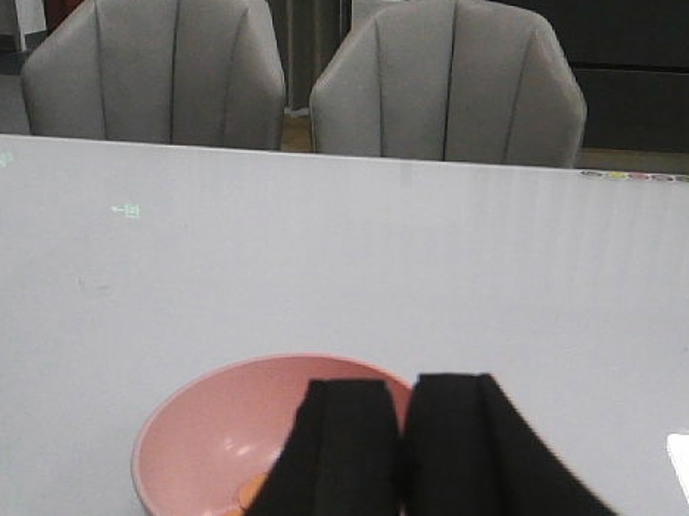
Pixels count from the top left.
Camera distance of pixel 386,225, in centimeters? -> I'd say 71.2 cm.
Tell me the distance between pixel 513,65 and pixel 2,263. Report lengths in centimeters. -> About 91.4 cm apart.
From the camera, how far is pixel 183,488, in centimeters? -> I'd say 34.3 cm.
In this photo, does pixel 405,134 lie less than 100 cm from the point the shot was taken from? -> No
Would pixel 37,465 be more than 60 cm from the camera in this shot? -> No
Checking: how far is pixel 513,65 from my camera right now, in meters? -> Close to 1.242 m.
